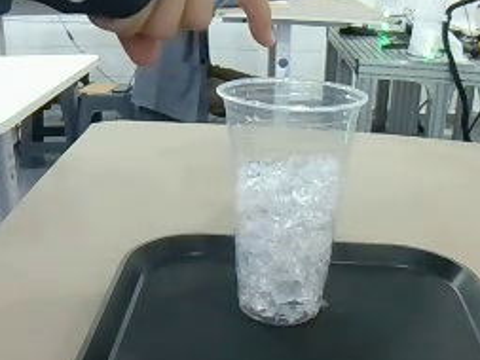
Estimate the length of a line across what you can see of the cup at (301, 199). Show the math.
True span ~ 15.9 cm
Edges: (289, 80), (313, 317)
Span in the image = sqrt((313 - 289)**2 + (317 - 80)**2) = 238 px
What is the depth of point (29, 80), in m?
1.097
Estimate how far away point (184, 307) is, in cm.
46.6
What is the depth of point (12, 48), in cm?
352.5
